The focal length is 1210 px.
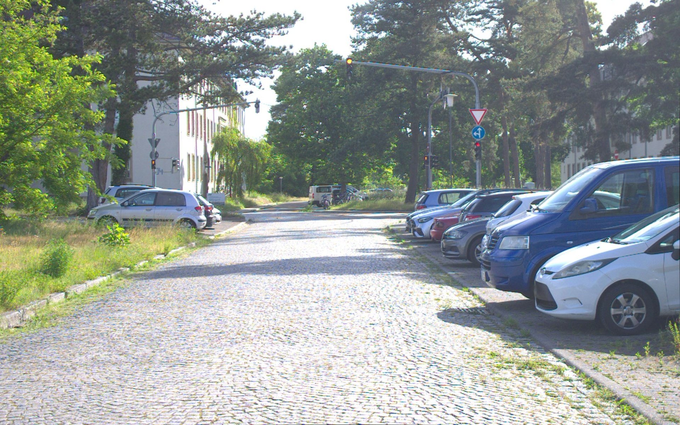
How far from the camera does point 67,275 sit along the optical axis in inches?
752

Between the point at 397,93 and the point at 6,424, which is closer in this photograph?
the point at 6,424

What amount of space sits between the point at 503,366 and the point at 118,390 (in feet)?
11.9

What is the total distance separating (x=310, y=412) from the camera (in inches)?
325

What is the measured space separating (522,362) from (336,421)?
3.66 meters

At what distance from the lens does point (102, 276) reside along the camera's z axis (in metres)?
20.3

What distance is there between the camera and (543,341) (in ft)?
42.6

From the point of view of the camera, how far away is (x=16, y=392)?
9325 mm

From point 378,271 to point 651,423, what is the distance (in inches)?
556

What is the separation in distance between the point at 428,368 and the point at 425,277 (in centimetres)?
1048

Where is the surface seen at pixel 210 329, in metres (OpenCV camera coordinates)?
(-1.38, 1.30, 13.17)

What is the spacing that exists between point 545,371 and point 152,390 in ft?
12.0

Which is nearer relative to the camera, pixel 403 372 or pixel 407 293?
pixel 403 372

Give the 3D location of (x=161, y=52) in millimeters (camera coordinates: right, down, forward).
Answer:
(-8395, -7367, 57746)

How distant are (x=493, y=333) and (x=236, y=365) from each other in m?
4.11

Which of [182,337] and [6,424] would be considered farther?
[182,337]

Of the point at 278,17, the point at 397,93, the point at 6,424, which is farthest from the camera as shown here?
the point at 397,93

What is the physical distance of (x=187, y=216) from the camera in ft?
126

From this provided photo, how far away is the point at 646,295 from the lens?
13.0 meters

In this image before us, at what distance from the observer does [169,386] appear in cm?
935

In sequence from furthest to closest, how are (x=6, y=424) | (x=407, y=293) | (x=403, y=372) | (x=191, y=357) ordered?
1. (x=407, y=293)
2. (x=191, y=357)
3. (x=403, y=372)
4. (x=6, y=424)

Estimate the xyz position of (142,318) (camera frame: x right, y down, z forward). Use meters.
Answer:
(-2.38, 1.34, 14.83)

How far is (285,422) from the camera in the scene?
793 cm
